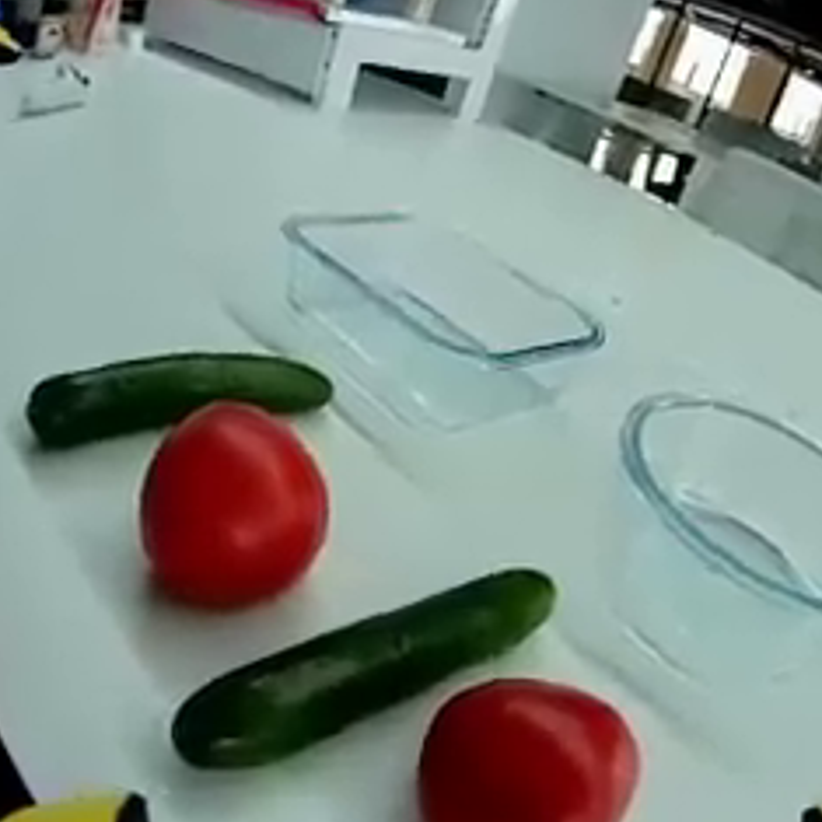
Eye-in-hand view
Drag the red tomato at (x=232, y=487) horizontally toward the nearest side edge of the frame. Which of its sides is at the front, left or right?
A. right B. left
B

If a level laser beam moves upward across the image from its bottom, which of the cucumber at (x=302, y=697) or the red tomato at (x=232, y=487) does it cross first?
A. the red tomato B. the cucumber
B

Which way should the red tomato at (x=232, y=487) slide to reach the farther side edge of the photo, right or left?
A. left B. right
B

